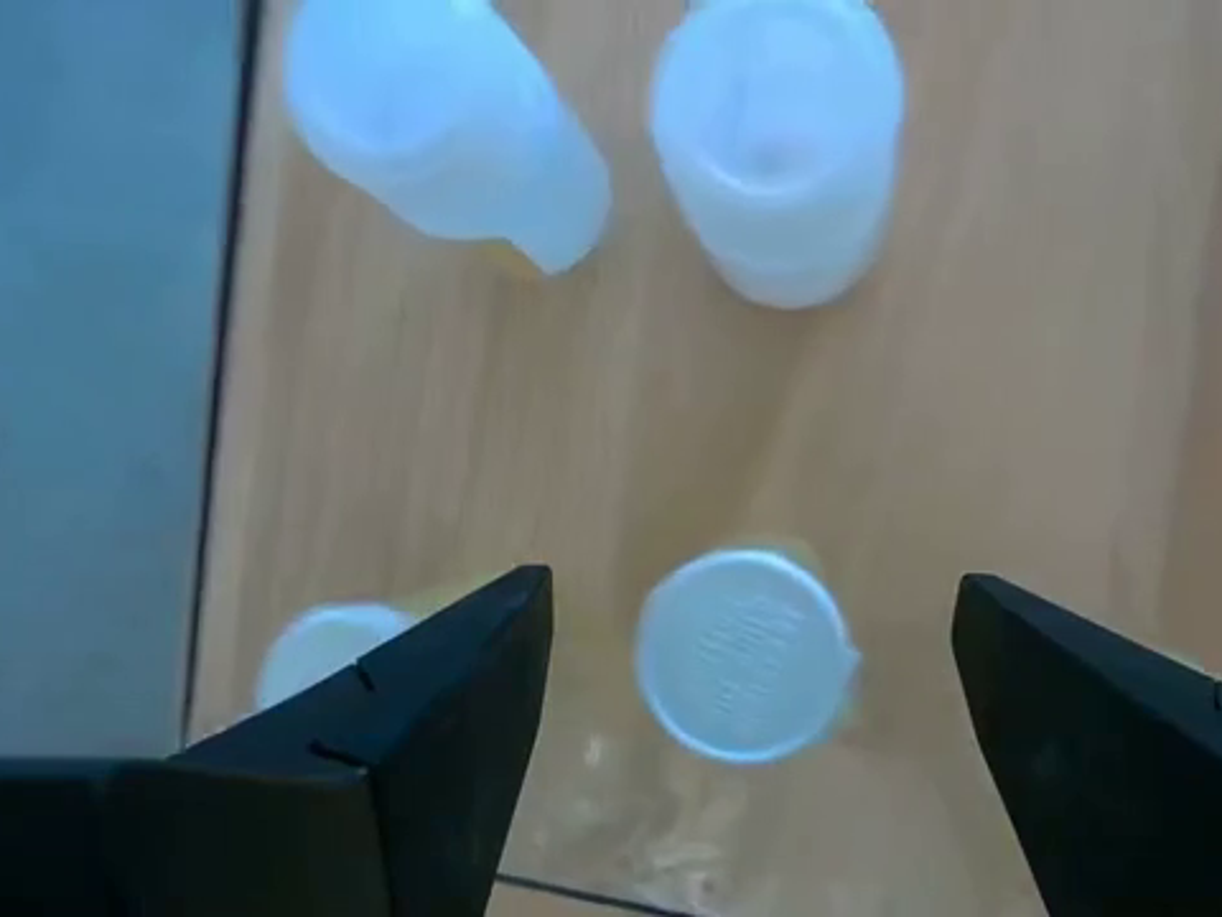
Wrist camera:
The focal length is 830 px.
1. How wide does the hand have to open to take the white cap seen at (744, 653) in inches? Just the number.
1.1
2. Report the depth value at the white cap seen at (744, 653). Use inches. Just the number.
4.1
